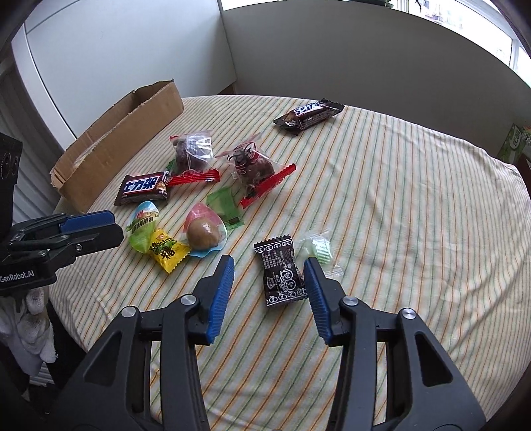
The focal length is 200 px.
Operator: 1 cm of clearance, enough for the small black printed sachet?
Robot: No
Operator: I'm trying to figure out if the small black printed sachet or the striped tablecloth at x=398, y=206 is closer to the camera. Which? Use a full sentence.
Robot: Looking at the small black printed sachet and the striped tablecloth, what sits nearer the lens is the small black printed sachet.
